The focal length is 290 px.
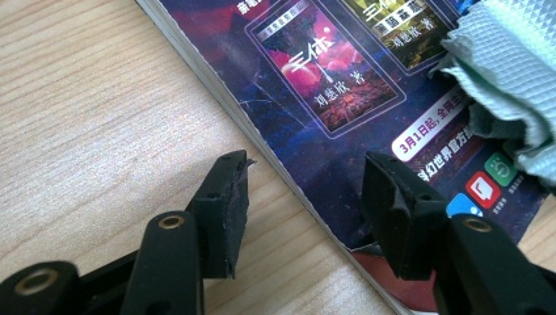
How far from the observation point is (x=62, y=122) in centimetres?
10.5

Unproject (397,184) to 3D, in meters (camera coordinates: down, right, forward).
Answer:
(0.007, 0.031, 0.074)

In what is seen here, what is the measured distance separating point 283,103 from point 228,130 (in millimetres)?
25

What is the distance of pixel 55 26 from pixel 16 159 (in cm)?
5.5

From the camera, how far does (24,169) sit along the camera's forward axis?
0.325ft

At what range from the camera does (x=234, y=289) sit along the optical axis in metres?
0.101

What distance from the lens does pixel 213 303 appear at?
9.8 cm

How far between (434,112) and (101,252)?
5.62 inches

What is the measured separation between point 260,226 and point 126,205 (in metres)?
0.049

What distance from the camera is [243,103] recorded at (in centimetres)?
11.3

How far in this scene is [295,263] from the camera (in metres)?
0.106

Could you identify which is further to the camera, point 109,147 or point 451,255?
point 109,147

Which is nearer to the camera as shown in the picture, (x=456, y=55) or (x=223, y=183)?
(x=223, y=183)

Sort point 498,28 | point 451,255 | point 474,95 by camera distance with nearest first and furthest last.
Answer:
point 451,255, point 474,95, point 498,28

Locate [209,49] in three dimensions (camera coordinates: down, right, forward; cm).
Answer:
(-4.4, -2.8, 11.5)

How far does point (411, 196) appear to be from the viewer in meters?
0.068

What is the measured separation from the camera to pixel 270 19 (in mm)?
123
